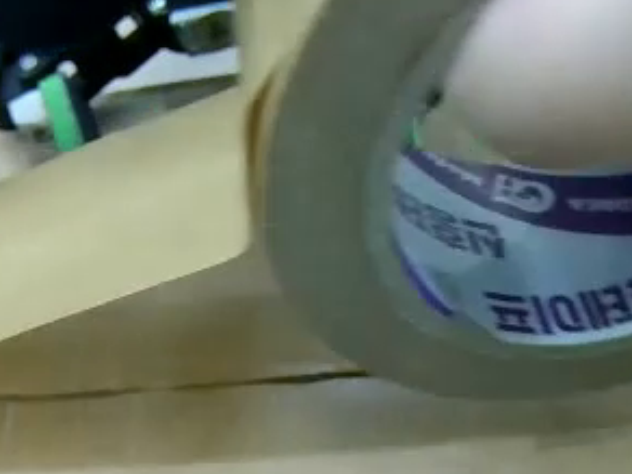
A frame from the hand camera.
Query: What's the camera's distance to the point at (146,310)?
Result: 19.4 cm or so.
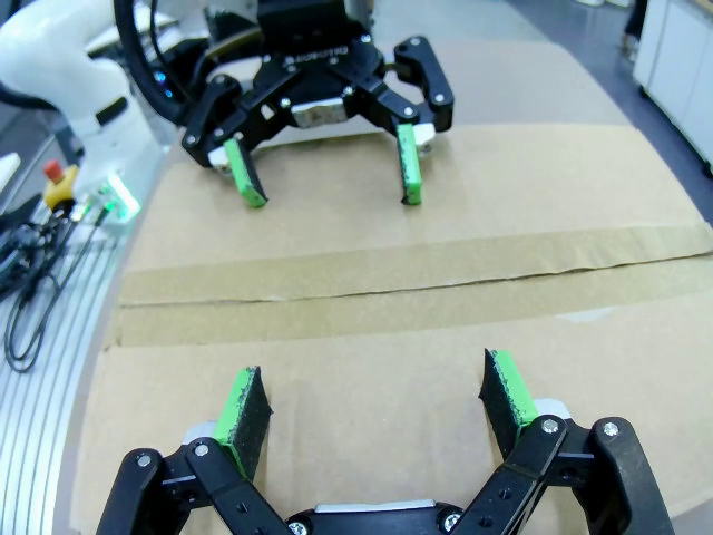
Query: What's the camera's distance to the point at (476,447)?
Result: 13.5 cm or so.
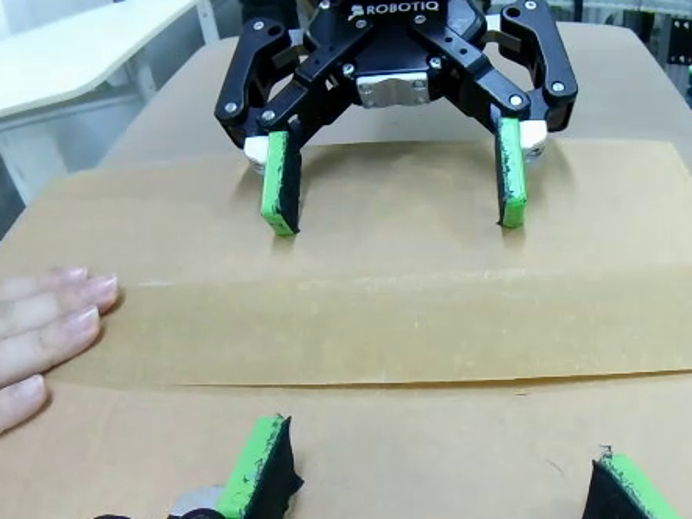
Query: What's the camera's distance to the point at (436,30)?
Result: 22.6 cm or so.
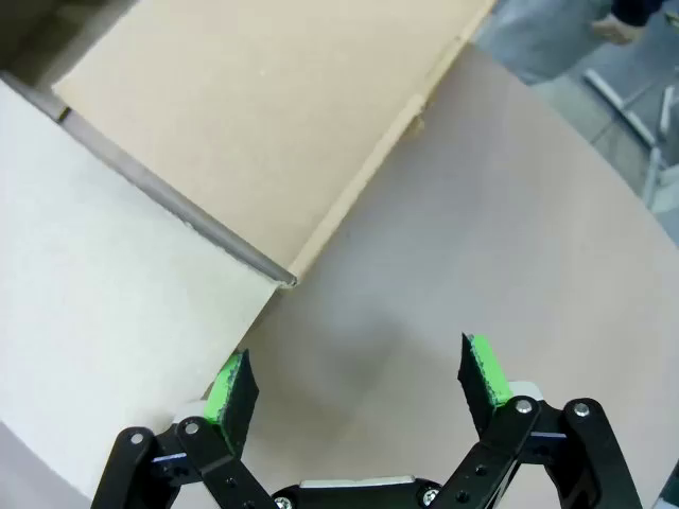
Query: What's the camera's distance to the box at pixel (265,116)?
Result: 13.7 cm or so.
